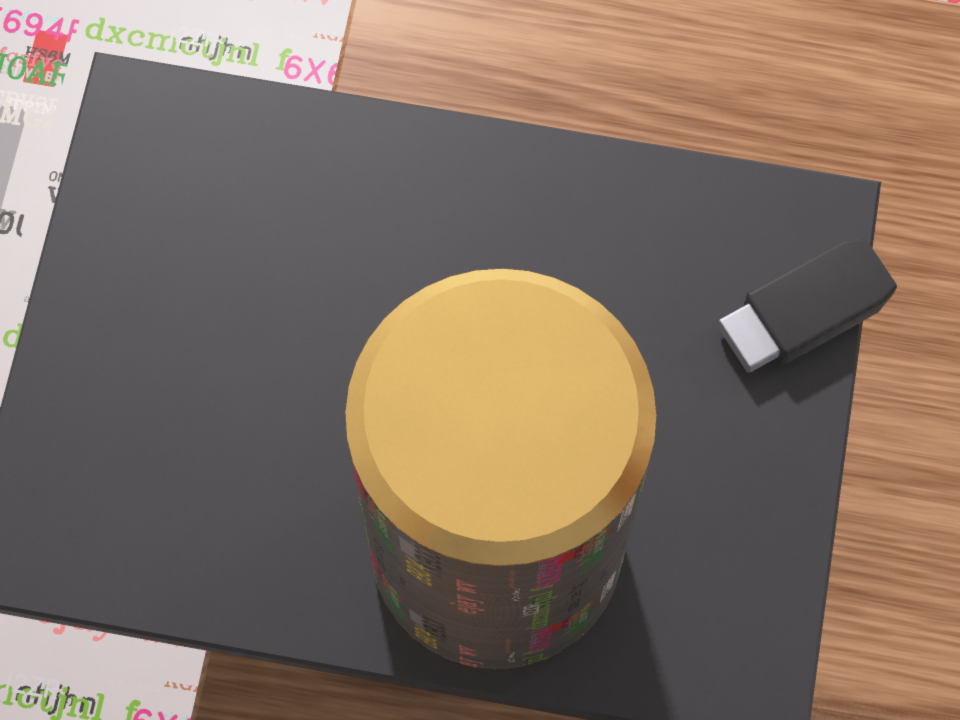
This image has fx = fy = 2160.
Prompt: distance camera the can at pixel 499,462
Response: Roughly 0.452 m.

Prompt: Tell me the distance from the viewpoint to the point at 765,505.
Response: 0.575 m from the camera.

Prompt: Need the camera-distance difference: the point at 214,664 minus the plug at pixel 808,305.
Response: Around 0.111 m deeper.

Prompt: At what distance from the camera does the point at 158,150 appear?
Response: Depth: 0.608 m.

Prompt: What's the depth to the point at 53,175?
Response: It's roughly 1.495 m from the lens.

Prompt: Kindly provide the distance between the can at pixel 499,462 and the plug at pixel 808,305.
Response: Around 0.160 m, point to point.

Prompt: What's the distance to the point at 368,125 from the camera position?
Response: I'd estimate 0.611 m.

